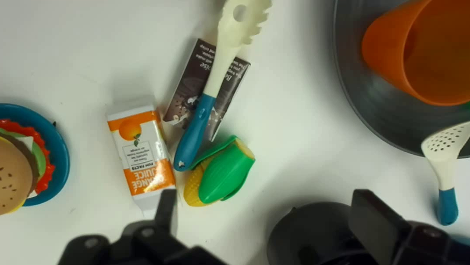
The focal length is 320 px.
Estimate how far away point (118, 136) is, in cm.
24.9
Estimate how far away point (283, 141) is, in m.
0.313
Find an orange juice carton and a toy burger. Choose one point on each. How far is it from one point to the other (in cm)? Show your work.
Orange juice carton: pixel (135, 126), depth ≈ 24.7 cm
Toy burger: pixel (3, 167), depth ≈ 23.7 cm
Offset in the image plane ≈ 10.0 cm
Depth offset = 24.7 - 23.7 = 1.0 cm
Straight-line distance = √(offset in the image plane² + depth offset²) = √(10.0² + 1.0²) = 10.0 cm
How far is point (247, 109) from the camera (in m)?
0.298
